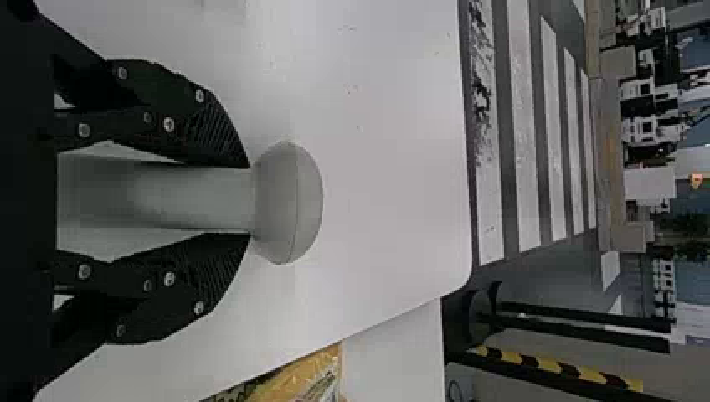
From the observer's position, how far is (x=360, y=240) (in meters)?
0.33

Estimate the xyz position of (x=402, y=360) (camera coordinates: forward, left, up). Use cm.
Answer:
(42.2, -4.9, -18.8)

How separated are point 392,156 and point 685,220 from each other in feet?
48.80

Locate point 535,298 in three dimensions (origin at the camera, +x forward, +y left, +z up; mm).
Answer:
(3038, -1462, -836)

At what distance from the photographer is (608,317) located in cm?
202.7

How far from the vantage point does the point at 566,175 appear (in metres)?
4.07

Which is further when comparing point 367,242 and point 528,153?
point 528,153

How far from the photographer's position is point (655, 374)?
5.795ft

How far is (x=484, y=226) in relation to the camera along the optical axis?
233.7 centimetres

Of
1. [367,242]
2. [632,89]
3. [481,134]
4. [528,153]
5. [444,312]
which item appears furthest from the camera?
[632,89]

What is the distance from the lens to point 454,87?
18.44 inches

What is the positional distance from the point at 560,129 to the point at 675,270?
1127.9 cm

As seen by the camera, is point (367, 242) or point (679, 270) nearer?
point (367, 242)

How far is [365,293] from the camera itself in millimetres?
324

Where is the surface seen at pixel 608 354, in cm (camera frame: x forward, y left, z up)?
(194.9, -134.0, -83.8)

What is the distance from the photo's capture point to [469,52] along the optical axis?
229.4 cm

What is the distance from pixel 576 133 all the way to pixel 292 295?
5212mm

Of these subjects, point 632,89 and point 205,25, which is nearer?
point 205,25

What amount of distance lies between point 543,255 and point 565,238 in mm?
817

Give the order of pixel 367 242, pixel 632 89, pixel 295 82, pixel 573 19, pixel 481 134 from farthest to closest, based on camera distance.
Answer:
1. pixel 632 89
2. pixel 573 19
3. pixel 481 134
4. pixel 367 242
5. pixel 295 82

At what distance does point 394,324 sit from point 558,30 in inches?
188.75

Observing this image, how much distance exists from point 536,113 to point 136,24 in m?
3.62

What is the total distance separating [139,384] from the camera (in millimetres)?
190
